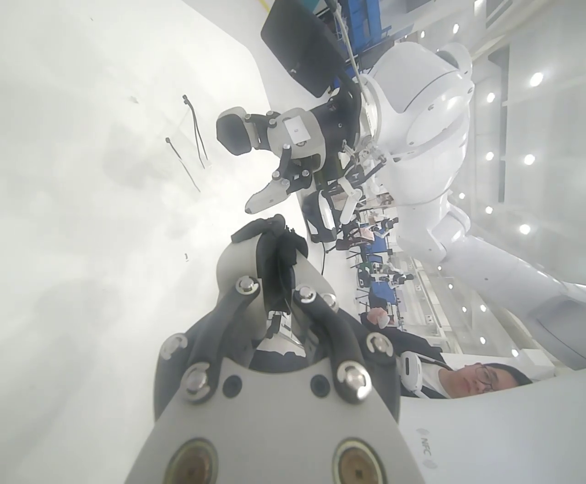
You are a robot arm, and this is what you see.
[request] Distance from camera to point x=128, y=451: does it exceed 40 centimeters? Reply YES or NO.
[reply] NO
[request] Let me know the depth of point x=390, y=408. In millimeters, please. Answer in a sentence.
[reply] The depth of point x=390, y=408 is 60 millimeters.
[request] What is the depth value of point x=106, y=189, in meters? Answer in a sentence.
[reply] The estimated depth of point x=106, y=189 from the camera is 0.22 meters.
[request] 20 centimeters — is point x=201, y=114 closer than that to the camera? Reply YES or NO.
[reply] NO
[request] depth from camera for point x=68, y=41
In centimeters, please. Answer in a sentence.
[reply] From where the picture was taken, point x=68, y=41 is about 21 centimeters away.
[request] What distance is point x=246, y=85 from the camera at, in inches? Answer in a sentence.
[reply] Point x=246, y=85 is at a depth of 21 inches.
